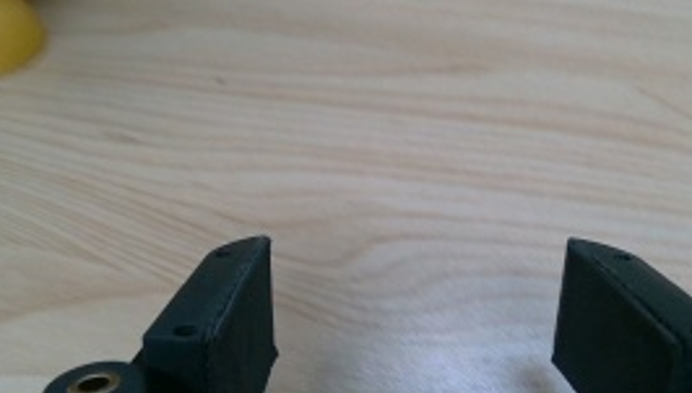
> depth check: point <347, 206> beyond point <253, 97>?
Nope.
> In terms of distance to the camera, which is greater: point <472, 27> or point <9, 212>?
Point <472, 27>.
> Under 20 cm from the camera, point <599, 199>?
Yep.
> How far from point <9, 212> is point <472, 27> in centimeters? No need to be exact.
15 cm.
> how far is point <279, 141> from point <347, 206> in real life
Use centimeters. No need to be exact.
3 cm.
